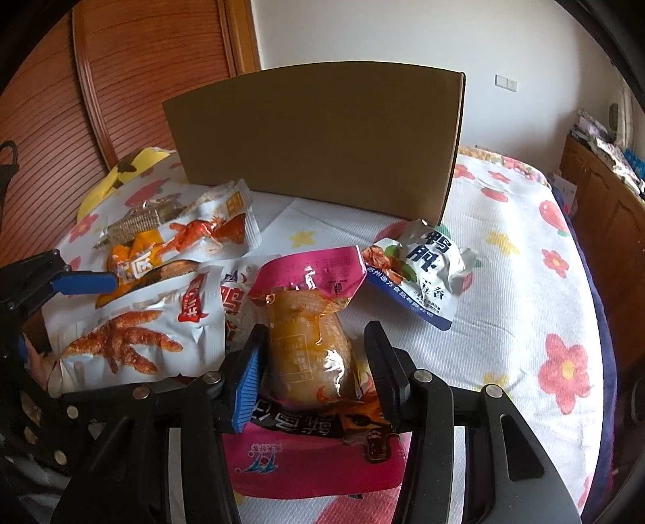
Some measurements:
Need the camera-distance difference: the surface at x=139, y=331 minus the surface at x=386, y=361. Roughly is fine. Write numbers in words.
One inch

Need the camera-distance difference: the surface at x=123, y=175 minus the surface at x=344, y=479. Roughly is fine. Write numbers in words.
Eighteen inches

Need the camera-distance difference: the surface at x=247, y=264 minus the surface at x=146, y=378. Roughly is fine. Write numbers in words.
Two inches

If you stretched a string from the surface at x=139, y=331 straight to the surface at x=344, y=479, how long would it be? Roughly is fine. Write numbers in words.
Five inches

